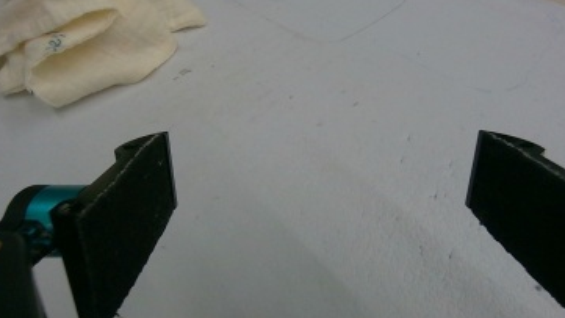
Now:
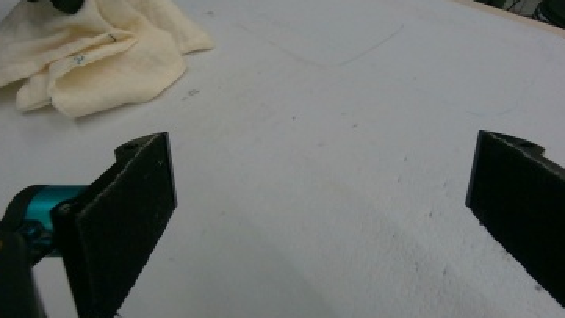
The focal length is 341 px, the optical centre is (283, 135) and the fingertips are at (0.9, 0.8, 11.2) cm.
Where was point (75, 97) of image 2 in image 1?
[58, 85]
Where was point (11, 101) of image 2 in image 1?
out of view
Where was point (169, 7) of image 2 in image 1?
out of view
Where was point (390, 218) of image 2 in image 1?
[393, 200]
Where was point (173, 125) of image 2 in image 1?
[164, 106]
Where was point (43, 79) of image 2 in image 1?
[21, 60]
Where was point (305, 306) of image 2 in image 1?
[305, 293]
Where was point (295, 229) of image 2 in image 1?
[293, 213]
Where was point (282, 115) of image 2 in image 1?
[279, 94]
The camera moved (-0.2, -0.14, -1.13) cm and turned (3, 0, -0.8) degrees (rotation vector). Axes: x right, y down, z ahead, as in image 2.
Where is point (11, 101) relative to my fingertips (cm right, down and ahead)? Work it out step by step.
Match in image 1: out of view, so can't triangulate
Depth ≈ 25.3 cm
Right of the camera ≈ -20.4 cm
Down from the camera ≈ -2.6 cm
Offset = (right, down, depth) − fingertips = (-20.4, -2.6, 25.3) − (0.9, 0.8, 11.2) = (-21.3, -3.4, 14.1) cm
Would closing now pinch that exact spot? no
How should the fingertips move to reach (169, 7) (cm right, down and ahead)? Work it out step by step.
Match in image 1: out of view, so can't triangulate
Depth ≈ 30.5 cm
Right of the camera ≈ -10.2 cm
Down from the camera ≈ -11.6 cm
Offset = (right, down, depth) − fingertips = (-10.2, -11.6, 30.5) − (0.9, 0.8, 11.2) = (-11.1, -12.4, 19.3) cm
Would closing now pinch that exact spot? no
